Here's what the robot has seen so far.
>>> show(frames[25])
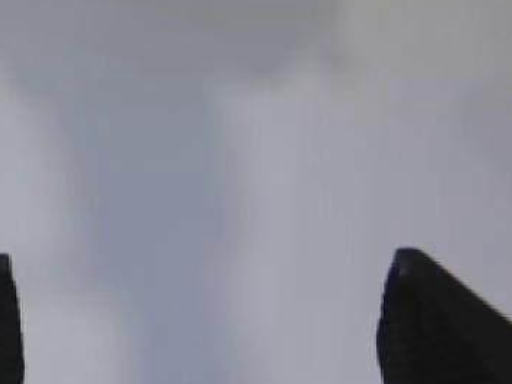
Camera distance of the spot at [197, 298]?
317 millimeters

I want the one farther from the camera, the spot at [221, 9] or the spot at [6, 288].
The spot at [221, 9]

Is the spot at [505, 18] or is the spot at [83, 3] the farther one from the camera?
The spot at [505, 18]

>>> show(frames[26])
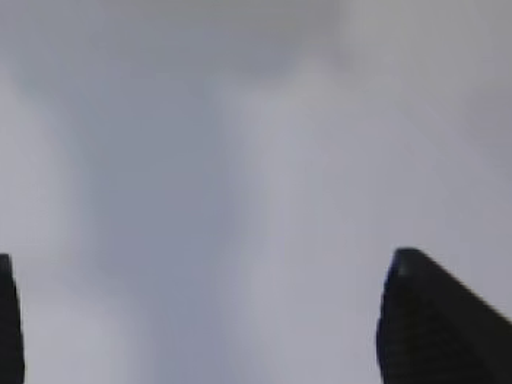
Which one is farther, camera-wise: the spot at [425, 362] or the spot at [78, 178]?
The spot at [78, 178]

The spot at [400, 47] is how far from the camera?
330 millimeters

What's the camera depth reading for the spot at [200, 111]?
310 millimeters

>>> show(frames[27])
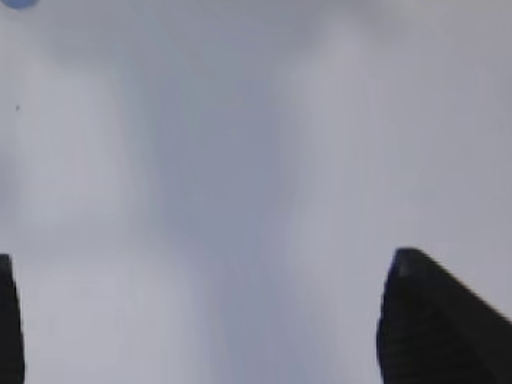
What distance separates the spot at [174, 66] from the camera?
310 millimeters

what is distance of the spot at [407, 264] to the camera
114 millimeters

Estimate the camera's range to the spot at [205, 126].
316 millimeters

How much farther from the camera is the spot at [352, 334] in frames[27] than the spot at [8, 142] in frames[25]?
48 millimeters

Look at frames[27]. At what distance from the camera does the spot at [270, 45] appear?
316 millimeters

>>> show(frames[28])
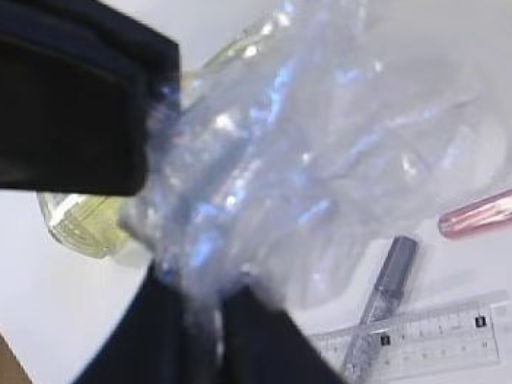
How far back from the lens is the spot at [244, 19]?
540 millimeters

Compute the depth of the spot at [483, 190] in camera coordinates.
398 millimeters

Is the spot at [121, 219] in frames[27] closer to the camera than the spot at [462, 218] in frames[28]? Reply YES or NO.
YES

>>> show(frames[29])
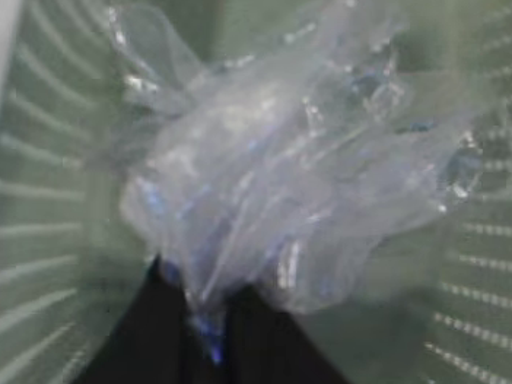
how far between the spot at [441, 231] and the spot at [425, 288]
21 millimeters

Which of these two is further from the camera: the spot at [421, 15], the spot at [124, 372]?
The spot at [421, 15]

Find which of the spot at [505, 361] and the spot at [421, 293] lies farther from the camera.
The spot at [421, 293]

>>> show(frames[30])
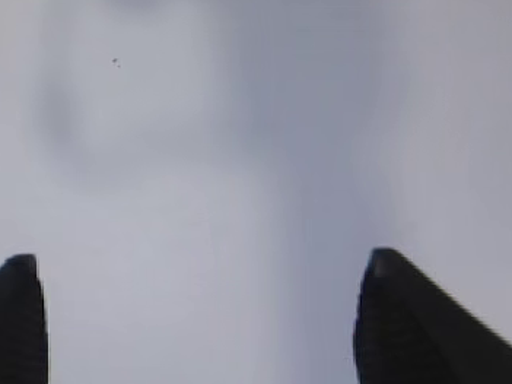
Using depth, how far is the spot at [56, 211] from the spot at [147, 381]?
89 millimeters

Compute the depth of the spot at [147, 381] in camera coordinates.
333 millimeters

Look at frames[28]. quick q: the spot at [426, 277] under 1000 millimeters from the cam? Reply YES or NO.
YES

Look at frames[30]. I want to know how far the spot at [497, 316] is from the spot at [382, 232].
65 millimeters

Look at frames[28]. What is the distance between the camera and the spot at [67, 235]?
493 millimeters

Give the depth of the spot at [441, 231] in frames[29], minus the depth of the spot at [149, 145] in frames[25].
-46 millimeters

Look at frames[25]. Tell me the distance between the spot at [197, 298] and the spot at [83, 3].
136 millimeters

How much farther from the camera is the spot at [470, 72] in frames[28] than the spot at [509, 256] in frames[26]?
76 millimeters

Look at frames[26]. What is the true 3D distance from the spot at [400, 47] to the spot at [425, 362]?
246 millimeters

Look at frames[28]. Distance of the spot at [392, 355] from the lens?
395 millimeters

